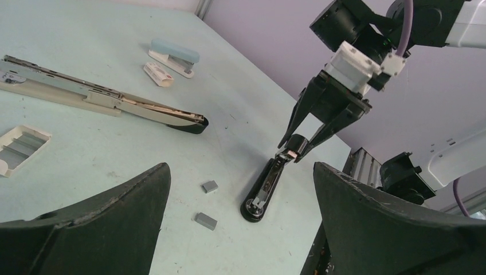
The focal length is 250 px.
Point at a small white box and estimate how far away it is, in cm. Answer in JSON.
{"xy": [157, 74], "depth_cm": 47.0}
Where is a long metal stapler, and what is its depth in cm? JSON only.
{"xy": [27, 79], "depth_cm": 32.1}
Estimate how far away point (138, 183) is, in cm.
10.7
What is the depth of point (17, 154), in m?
0.264
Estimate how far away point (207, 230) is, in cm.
31.9
